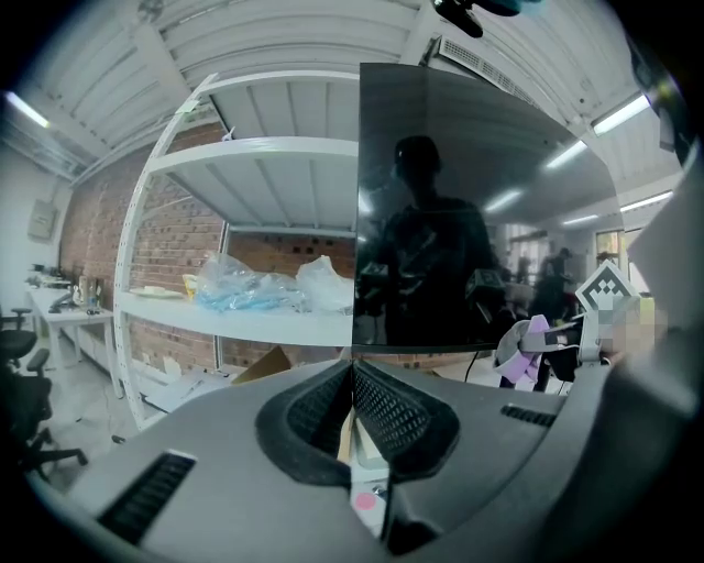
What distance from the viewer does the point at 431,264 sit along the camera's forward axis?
24.9cm

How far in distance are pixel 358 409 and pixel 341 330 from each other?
0.688 ft

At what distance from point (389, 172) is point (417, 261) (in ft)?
0.519

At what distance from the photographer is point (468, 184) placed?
233 millimetres

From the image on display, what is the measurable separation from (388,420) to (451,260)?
0.251 meters

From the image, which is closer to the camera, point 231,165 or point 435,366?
point 231,165

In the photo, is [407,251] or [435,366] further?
[435,366]

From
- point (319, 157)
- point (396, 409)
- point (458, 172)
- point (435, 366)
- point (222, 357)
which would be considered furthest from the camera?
point (435, 366)

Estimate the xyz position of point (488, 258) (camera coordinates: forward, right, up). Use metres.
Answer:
(0.241, 0.241, 0.033)

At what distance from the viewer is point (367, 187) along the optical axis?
0.837ft

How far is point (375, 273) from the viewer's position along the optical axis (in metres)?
0.256

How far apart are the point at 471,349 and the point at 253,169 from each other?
71.4cm

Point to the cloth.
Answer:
(518, 367)

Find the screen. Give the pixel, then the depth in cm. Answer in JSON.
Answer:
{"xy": [473, 220], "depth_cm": 23.9}

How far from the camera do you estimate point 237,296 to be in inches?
11.31

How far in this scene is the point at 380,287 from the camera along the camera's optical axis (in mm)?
255

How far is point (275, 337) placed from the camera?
0.947 feet

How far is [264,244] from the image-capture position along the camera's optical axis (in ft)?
3.075

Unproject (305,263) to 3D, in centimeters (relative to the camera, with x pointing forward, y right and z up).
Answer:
(97.3, -27.4, 8.6)
